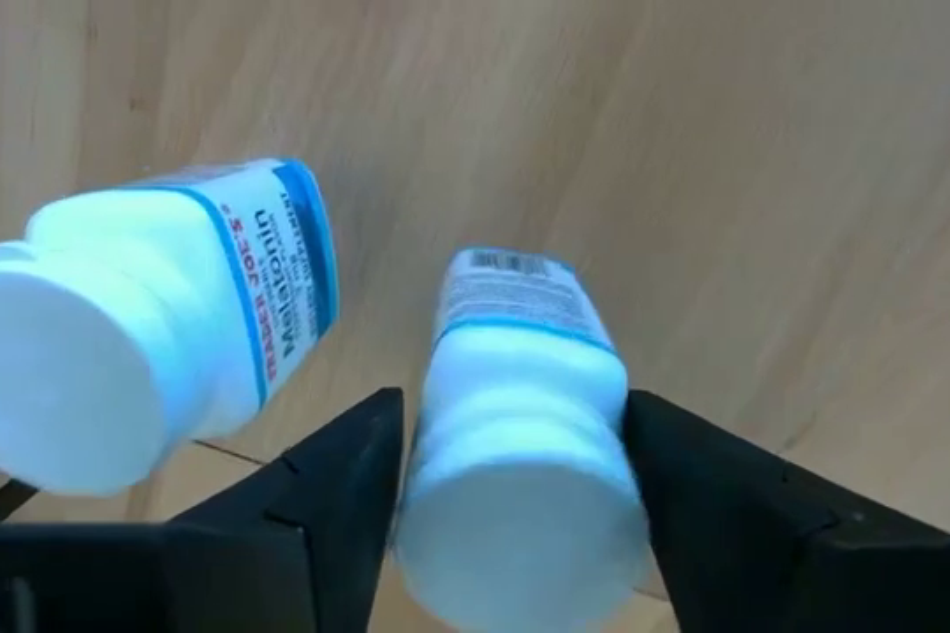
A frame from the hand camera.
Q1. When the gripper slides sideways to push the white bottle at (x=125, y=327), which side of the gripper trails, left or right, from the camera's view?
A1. right

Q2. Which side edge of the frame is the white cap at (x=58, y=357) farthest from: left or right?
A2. right

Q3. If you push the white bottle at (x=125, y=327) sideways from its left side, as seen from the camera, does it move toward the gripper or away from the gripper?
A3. toward the gripper

